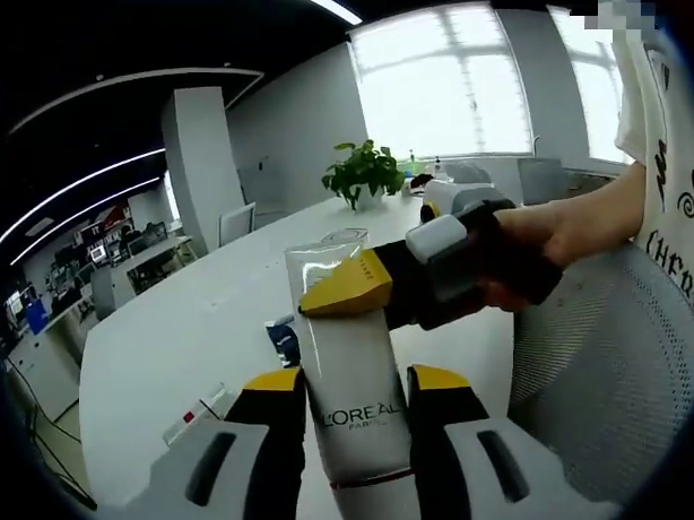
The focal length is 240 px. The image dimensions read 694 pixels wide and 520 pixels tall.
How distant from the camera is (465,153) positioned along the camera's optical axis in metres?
1.972

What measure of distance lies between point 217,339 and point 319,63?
3.126 meters

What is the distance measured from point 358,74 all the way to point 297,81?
0.867 m

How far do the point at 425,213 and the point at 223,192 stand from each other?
3003 mm

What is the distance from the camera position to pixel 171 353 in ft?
1.140

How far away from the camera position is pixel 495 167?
71.77 inches

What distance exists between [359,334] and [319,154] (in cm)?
294.2

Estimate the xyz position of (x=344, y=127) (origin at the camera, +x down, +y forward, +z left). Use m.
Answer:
(-1.512, 2.427, 0.043)

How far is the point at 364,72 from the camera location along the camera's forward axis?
81.04 inches

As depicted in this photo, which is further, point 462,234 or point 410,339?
point 410,339

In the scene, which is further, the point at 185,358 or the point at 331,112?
the point at 331,112

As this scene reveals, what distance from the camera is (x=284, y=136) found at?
282.8cm

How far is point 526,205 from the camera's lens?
4.326 feet

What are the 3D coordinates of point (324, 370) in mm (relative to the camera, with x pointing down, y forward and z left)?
(50, 99, 10)

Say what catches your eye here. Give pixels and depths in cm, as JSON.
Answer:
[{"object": "white plastic tube", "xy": [348, 373], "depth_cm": 9.7}]

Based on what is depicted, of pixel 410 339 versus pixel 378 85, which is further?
pixel 378 85

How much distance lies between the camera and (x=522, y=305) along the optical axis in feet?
0.445

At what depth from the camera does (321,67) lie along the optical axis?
219.6 cm
